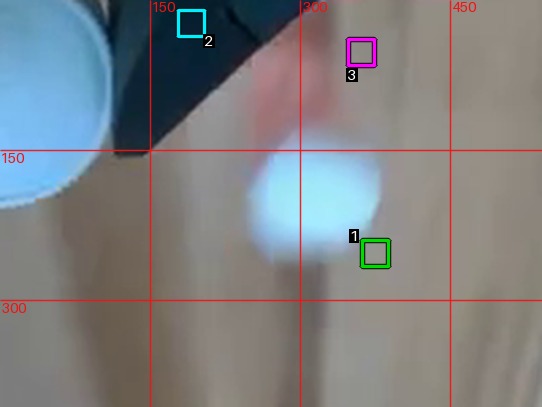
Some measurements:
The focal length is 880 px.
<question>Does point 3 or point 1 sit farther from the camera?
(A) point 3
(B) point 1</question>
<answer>(B)</answer>
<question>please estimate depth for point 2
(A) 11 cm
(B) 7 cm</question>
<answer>(B)</answer>
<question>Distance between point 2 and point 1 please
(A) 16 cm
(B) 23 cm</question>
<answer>(B)</answer>
